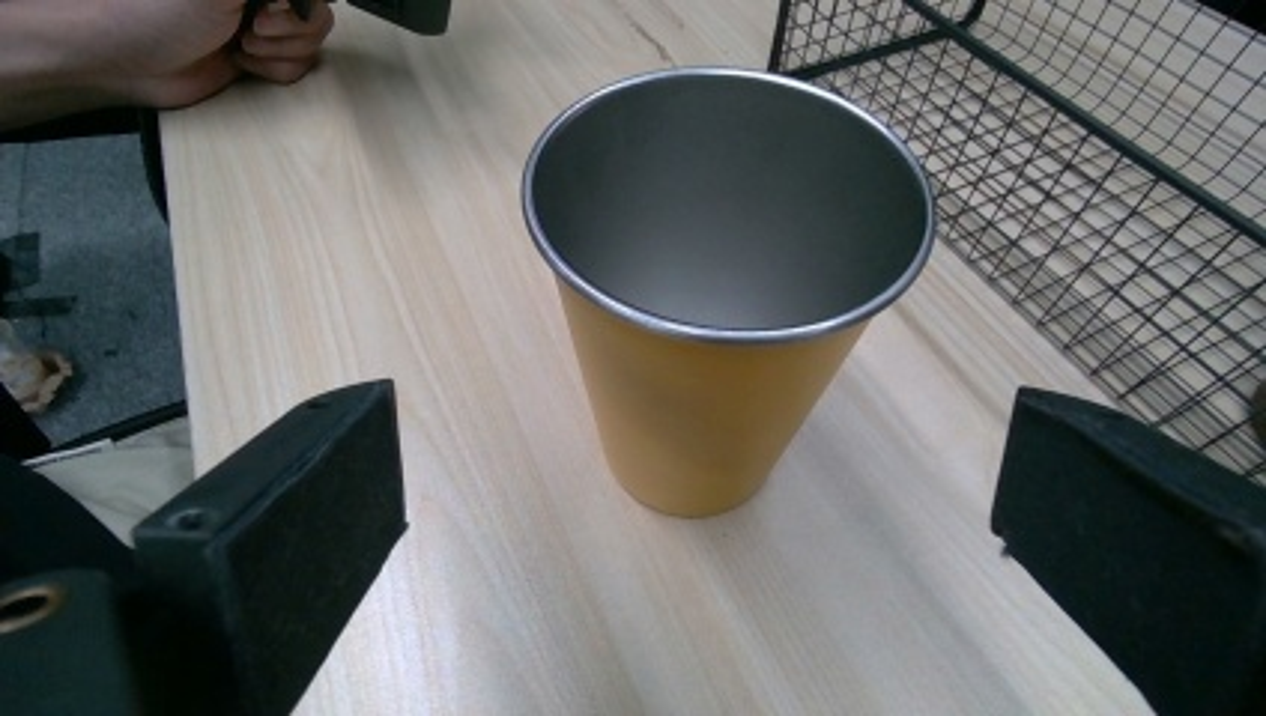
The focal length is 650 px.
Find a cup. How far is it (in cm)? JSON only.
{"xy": [733, 216], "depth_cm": 18.8}
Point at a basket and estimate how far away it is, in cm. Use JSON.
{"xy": [1073, 108], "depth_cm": 20.7}
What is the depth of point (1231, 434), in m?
0.229
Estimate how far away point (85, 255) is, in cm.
113.2
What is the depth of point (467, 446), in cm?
22.4
